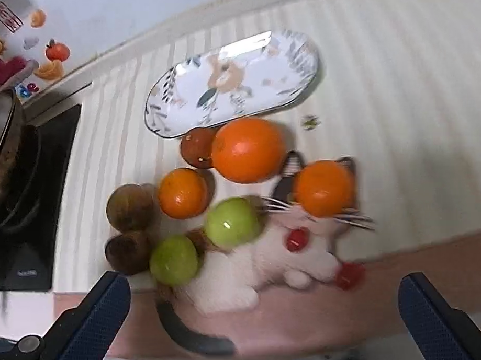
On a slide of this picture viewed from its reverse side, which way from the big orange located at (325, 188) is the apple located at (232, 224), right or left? right
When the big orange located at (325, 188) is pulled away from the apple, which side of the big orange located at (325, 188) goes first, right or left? right
